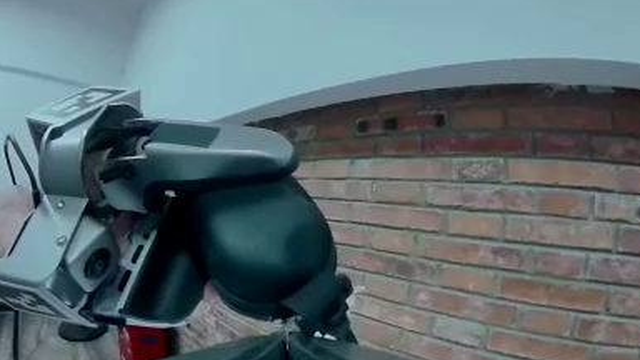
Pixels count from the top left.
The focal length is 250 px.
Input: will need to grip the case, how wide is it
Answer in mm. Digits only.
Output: 64
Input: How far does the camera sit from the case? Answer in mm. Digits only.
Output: 112
